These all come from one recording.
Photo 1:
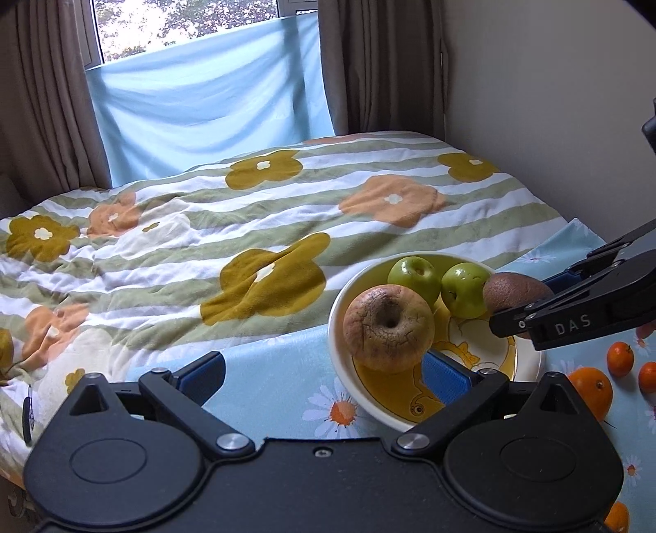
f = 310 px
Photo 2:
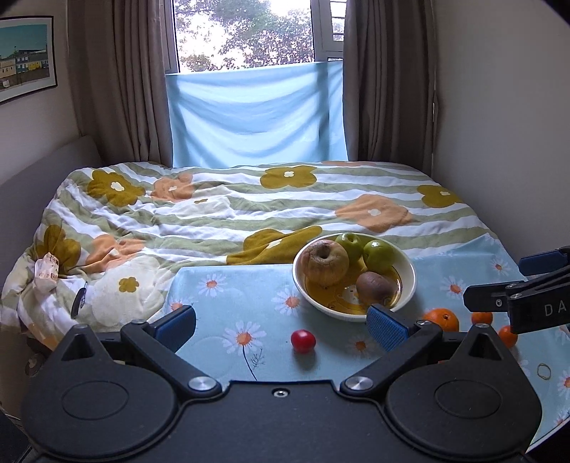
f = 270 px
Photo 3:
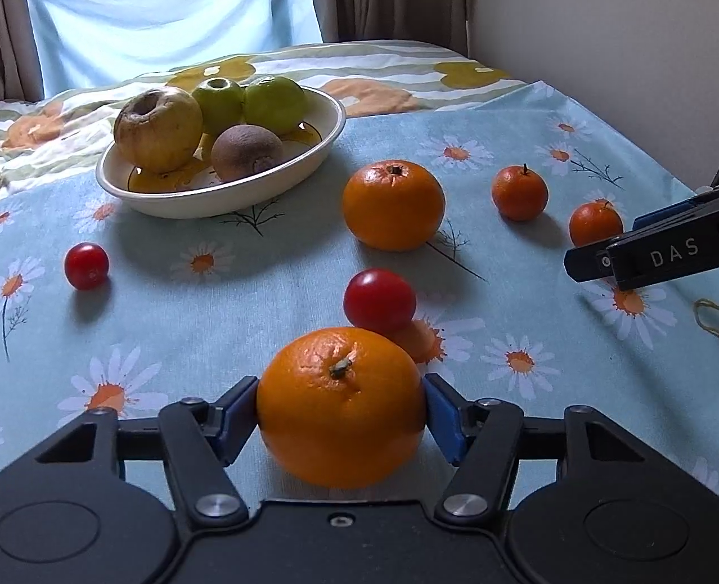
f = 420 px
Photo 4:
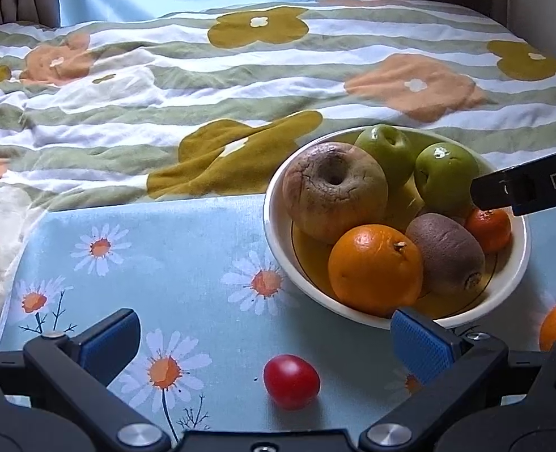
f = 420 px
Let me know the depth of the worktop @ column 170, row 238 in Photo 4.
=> 33.2 cm.
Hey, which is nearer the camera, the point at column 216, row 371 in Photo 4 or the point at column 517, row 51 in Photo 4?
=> The point at column 216, row 371 in Photo 4.
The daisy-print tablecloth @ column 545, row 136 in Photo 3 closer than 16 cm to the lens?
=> No.
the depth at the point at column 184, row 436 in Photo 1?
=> 5.9 cm.
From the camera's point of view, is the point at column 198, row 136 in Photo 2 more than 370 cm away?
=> No.
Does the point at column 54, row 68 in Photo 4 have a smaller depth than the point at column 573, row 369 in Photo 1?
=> No.
